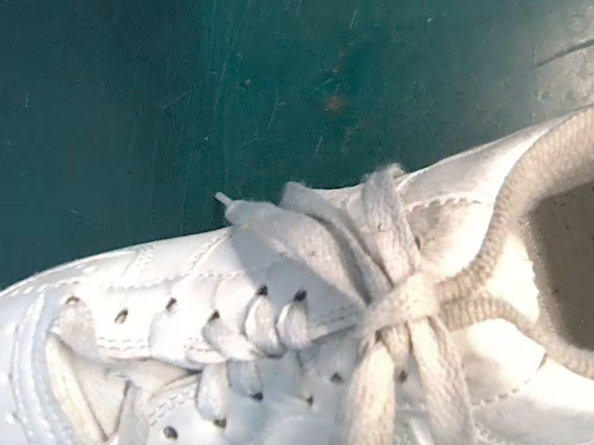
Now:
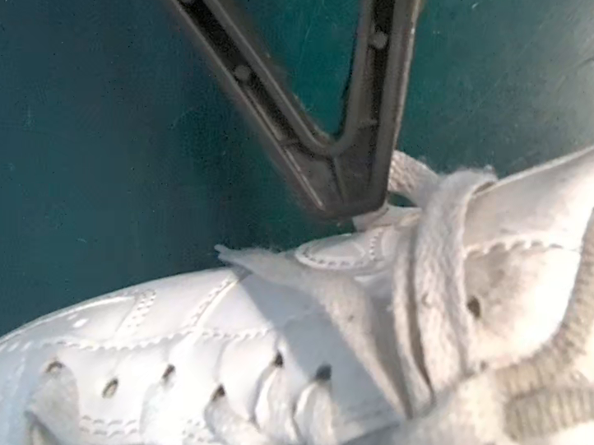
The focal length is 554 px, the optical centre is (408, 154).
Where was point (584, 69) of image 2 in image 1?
[520, 78]
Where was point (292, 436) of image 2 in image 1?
[274, 341]
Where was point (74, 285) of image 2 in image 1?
[67, 252]
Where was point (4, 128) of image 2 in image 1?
[4, 110]
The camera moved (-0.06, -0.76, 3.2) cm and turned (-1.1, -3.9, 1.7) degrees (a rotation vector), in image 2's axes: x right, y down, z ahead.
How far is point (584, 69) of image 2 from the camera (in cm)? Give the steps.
Same point in image 1: (520, 78)
Lens distortion: small
Without the rotation = (520, 78) rotated by (1.1, 3.9, -1.7) degrees = (558, 62)
Shift in x = 558 - 584 = -26 px
Pixels from centre = 558 - 408 = 150 px
Depth = (focal length * move right - pixels from centre * move ahead) / shift = (554 * (-0.06) - 150 * 3.2) / (-26) = (-33.24 - 480) / (-26) = -513.24 / (-26) = 19.7 cm
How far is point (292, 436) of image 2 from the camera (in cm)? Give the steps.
Same point in image 1: (274, 341)
Lens distortion: small, but non-square pixels can throw off triangulation
Estimated depth ~ 10.4 cm
